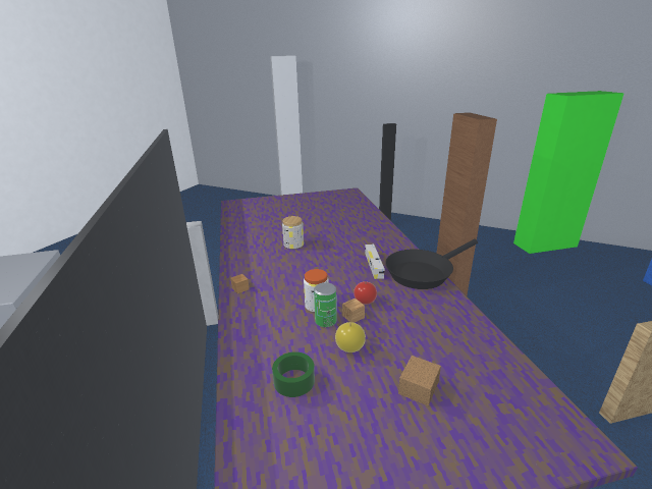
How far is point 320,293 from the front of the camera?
1102 millimetres

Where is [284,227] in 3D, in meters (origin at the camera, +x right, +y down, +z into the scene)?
(-0.170, -0.069, 1.582)

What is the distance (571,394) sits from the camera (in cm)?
197.9

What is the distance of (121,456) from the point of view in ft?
2.793

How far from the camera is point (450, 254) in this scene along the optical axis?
145.1 centimetres

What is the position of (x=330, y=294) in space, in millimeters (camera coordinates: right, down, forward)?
(13, 145, 1103)

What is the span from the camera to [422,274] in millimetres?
1408

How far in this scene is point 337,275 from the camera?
1422 mm

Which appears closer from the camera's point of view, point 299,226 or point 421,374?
point 421,374

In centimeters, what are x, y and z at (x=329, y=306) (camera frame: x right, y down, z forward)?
(1.0, 17.9, 111.8)

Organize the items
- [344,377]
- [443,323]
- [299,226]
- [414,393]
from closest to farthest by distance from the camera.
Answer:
[414,393] < [344,377] < [443,323] < [299,226]

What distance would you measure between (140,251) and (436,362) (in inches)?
36.74

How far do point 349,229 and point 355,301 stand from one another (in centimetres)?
64.4

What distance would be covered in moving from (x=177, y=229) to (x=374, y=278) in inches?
41.52

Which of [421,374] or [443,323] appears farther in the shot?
[443,323]

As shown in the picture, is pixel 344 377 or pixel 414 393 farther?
pixel 344 377

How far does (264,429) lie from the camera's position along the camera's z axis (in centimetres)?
84.6

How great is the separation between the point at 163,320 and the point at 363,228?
928mm

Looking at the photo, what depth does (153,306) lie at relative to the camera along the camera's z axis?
126.9 cm

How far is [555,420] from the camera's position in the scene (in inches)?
33.54

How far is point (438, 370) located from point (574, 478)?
1.023 ft

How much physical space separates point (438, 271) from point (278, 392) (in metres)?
0.769

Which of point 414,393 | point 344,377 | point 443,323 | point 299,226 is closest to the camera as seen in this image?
point 414,393
